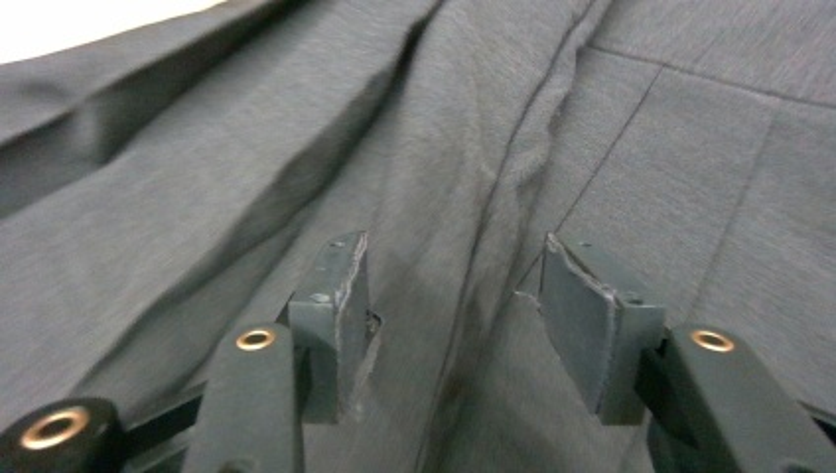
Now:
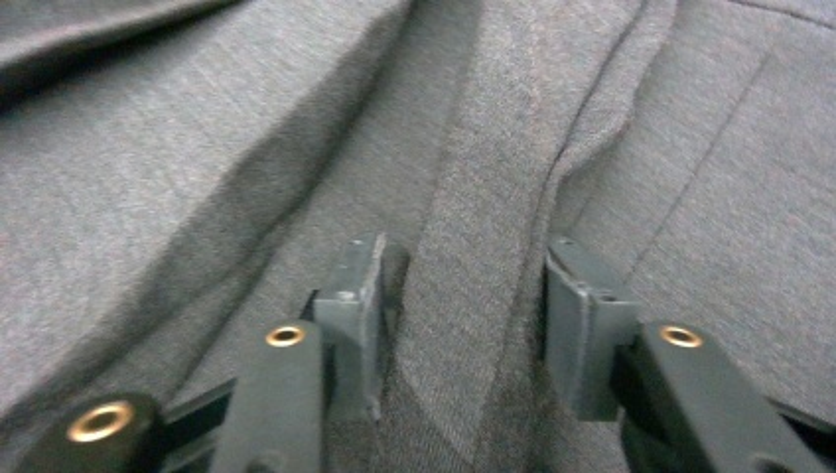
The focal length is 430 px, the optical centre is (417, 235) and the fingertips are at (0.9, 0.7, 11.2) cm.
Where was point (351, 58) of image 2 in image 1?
[357, 100]
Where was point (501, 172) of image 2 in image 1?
[454, 176]
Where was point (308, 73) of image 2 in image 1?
[327, 110]
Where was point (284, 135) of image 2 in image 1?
[311, 149]
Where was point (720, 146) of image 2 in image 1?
[613, 155]
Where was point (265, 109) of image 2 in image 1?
[298, 133]
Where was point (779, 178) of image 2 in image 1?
[652, 175]
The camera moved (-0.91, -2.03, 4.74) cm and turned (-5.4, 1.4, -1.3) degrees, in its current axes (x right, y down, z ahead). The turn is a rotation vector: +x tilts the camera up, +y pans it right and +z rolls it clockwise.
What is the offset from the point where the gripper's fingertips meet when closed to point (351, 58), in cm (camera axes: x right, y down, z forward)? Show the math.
Match in image 1: (357, 100)
Lens distortion: small
Corrected for the turn = (357, 100) rotated by (5.4, -1.4, 1.3) degrees = (348, 52)
Shift in y = 52 - 58 = -6 px, too small to triangulate
Depth ≈ 12.2 cm
Right of the camera = (x - centre x) * depth / focal length = (351 - 417) * 12.2 / 430 = -1.9 cm
Down from the camera = (y - centre y) * depth / focal length = (58 - 235) * 12.2 / 430 = -5.0 cm
Offset = (right, down, depth) - fingertips = (-1.9, -5.0, 12.2) - (0.9, 0.7, 11.2) = (-2.8, -5.7, 1.0) cm
If I closed now, would that point be between the fingertips? no
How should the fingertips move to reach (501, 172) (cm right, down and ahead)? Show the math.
Match in image 1: (454, 176)
Lens distortion: small
Corrected for the turn = (454, 176) rotated by (5.4, -1.4, 1.3) degrees = (446, 135)
Shift in x = 446 - 501 = -55 px
Pixels from centre = 446 - 417 = 29 px
Depth = (focal length * move right - pixels from centre * move ahead) / shift = (430 * (-0.91) - 29 * 4.74) / (-55) = (-391.3 - 137.46) / (-55) = -528.76 / (-55) = 9.6 cm
Right of the camera = (x - centre x) * depth / focal length = (501 - 417) * 9.6 / 430 = 1.9 cm
Down from the camera = (y - centre y) * depth / focal length = (172 - 235) * 9.6 / 430 = -1.4 cm
Offset = (right, down, depth) - fingertips = (1.9, -1.4, 9.6) - (0.9, 0.7, 11.2) = (1.0, -2.1, -1.6) cm
If I closed now, would that point be between the fingertips? no
